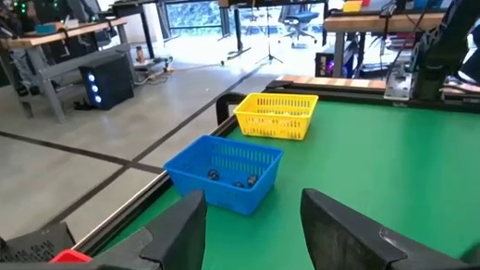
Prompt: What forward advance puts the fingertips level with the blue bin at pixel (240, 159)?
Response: 396 millimetres

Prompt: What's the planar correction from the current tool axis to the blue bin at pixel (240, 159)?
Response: right 13 millimetres; down 138 millimetres

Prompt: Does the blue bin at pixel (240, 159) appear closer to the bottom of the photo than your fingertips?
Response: no

